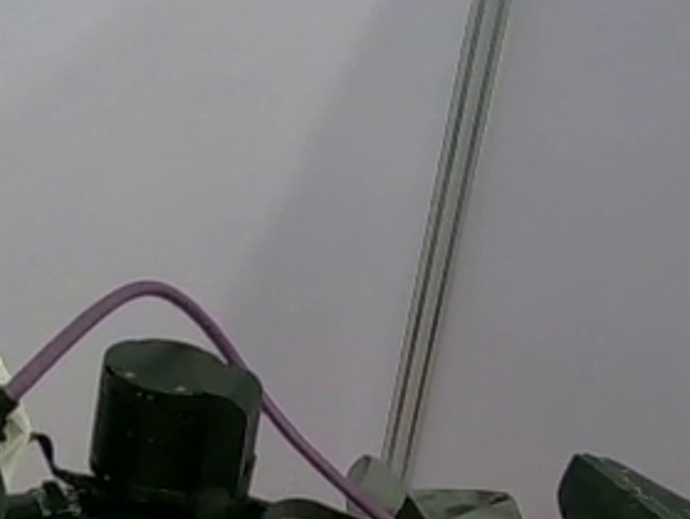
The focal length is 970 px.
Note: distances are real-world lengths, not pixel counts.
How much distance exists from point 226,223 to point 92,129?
0.172 metres

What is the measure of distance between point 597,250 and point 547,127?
13.9cm

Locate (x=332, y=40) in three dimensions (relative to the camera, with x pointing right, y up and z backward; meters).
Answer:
(-0.013, 0.205, -0.940)

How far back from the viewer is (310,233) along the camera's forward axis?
3.268 feet

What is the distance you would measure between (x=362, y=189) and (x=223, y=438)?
65.1 cm

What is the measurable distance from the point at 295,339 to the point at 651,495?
91.3cm

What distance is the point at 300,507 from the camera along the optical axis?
448 millimetres

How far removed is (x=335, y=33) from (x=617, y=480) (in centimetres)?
84.5

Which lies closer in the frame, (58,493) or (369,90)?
(58,493)

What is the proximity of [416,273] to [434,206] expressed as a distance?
8.1 cm

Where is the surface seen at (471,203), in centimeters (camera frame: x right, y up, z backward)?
(14.0, 6.0, -110.2)

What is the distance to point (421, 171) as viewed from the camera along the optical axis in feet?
3.560

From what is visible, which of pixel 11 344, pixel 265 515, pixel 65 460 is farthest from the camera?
pixel 65 460

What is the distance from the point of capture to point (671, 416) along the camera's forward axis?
939 mm

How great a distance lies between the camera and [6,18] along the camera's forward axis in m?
0.718

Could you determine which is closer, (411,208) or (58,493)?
(58,493)

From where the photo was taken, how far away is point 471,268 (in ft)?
3.637

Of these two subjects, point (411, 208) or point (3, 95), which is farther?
point (411, 208)

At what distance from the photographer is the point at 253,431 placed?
412mm

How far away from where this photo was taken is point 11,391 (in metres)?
0.349

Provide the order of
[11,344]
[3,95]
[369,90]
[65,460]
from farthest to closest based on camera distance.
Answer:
1. [369,90]
2. [65,460]
3. [11,344]
4. [3,95]

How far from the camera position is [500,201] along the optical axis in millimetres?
1073

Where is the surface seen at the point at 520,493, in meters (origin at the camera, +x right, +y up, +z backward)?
(0.198, -0.265, -1.079)
